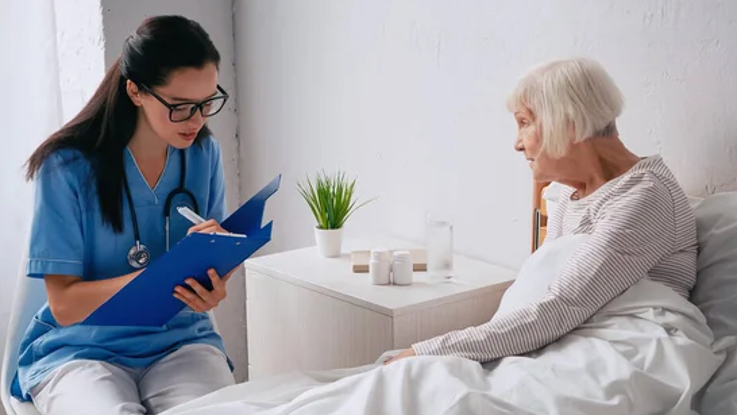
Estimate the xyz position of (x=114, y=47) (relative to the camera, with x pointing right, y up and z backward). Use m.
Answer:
(-0.80, 0.50, -2.75)

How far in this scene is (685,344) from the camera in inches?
56.1

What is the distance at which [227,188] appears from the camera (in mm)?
3150

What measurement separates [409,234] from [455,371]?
113 centimetres

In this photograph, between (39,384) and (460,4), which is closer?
(39,384)

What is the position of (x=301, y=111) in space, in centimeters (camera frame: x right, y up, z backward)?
(-22, 32, -286)

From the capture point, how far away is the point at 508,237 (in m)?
2.26

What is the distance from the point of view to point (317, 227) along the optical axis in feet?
7.87

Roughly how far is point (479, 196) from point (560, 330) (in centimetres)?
81

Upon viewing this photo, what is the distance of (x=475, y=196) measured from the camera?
233 cm

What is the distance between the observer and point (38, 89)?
2634mm

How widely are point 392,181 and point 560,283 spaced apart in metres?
1.06

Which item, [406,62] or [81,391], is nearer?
[81,391]

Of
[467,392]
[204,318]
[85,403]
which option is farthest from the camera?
[204,318]

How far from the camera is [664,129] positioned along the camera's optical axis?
1877 mm

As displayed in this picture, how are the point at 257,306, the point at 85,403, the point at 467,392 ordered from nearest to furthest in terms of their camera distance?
1. the point at 467,392
2. the point at 85,403
3. the point at 257,306

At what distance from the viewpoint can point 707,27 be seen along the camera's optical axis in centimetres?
177

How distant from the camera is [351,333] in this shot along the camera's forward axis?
2.05 meters

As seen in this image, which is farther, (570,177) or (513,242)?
(513,242)

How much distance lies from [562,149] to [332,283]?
2.28 ft

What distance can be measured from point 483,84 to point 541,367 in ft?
3.27

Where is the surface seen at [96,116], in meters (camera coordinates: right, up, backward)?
(-0.59, 0.20, -1.90)

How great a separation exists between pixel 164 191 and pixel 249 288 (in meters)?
0.52
